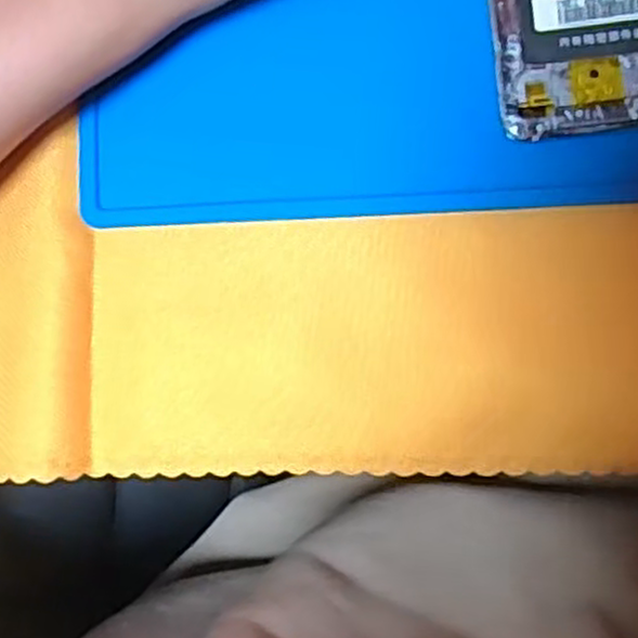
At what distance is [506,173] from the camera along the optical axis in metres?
0.235

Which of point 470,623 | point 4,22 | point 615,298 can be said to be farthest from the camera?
point 470,623

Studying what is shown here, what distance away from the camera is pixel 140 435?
25.2 centimetres

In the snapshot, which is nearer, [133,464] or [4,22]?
[4,22]

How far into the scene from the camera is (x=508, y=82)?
229mm

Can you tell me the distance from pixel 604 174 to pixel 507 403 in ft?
0.235

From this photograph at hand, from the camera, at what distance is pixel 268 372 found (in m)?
0.249

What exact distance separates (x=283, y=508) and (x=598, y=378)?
22.8 centimetres

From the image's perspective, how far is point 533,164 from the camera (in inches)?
9.17

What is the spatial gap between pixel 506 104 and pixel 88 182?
130 millimetres

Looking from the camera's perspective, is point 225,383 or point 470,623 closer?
point 225,383

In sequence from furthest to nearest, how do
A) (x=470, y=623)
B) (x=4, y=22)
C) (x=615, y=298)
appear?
(x=470, y=623) > (x=615, y=298) > (x=4, y=22)

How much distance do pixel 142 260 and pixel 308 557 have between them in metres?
0.139

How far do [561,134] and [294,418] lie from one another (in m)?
0.115

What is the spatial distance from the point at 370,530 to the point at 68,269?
167mm

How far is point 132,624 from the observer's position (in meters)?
0.354

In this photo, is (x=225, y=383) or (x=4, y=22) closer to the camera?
(x=4, y=22)

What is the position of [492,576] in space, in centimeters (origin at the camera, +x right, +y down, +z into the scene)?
(7.0, 10.5, 34.3)

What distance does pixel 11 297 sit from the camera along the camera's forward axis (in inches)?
9.82

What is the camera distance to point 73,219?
24.9 cm

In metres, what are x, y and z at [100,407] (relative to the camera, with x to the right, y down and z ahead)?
(-0.069, 0.027, 0.251)

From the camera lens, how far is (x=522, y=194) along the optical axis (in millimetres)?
234

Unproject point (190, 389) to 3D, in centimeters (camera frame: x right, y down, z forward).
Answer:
(-4.0, 2.1, 25.1)
